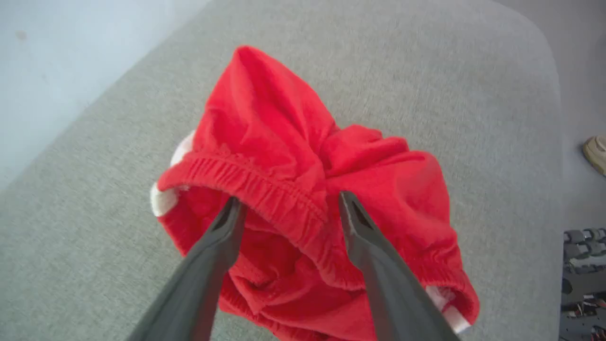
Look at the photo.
As seen in the photo, which lies farther from the camera: the spot at x=131, y=245 or the spot at x=292, y=299? Return JSON. -> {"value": "spot at x=131, y=245"}
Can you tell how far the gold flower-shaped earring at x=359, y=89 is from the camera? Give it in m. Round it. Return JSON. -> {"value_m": null}
Point to the garment, then give the depth in m. Return JSON. -> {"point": [284, 118], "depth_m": 0.14}
